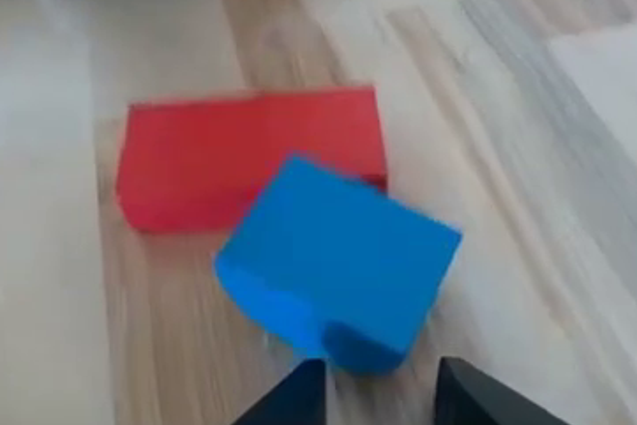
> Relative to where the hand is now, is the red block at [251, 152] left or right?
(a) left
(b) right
(a)
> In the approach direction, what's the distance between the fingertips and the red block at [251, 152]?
1.6 cm
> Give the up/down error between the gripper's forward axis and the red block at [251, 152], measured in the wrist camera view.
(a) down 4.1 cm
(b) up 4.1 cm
(b)
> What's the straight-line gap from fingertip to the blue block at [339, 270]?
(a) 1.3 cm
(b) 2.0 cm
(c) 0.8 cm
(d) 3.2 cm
(d)
